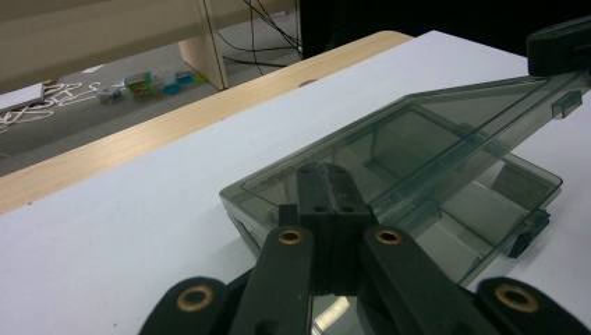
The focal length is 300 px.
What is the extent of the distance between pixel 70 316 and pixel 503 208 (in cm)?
29.6

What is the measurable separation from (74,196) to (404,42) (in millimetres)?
541

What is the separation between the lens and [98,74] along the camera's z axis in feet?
6.630

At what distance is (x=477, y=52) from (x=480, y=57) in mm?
22

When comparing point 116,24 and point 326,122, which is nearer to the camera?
point 326,122

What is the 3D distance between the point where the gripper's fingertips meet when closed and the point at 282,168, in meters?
0.121

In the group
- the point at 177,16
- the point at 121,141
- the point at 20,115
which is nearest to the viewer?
the point at 121,141

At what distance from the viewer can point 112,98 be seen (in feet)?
5.809

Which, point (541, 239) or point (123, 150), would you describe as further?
point (123, 150)

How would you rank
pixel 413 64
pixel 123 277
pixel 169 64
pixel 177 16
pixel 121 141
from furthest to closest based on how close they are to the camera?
pixel 169 64 → pixel 177 16 → pixel 413 64 → pixel 121 141 → pixel 123 277

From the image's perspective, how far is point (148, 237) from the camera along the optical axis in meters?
0.244

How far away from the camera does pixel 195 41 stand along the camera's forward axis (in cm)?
170.8

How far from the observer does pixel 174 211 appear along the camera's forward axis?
0.262m

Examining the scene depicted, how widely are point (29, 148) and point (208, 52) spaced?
3.278ft

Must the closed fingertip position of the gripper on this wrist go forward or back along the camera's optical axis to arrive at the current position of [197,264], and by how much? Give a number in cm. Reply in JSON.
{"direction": "forward", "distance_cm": 11.2}

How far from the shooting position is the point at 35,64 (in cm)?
122.6

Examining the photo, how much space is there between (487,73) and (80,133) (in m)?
1.763

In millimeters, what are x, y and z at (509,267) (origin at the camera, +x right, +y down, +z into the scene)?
(149, 69, 206)

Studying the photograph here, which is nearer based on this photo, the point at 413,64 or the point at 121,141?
the point at 121,141

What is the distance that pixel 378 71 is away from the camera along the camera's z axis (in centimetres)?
42.5

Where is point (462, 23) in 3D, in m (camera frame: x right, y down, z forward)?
(0.516, -0.441, 0.918)

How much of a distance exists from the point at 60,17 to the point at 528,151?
1.578 metres

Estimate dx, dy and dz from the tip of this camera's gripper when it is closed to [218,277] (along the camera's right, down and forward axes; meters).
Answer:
(-0.065, 0.072, 0.104)

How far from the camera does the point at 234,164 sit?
0.991 feet

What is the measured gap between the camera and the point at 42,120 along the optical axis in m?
1.640

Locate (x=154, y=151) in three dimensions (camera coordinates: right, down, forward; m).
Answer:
(-0.150, -0.016, 0.324)

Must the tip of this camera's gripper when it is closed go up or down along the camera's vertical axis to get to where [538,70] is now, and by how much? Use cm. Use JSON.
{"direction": "up", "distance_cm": 6.3}
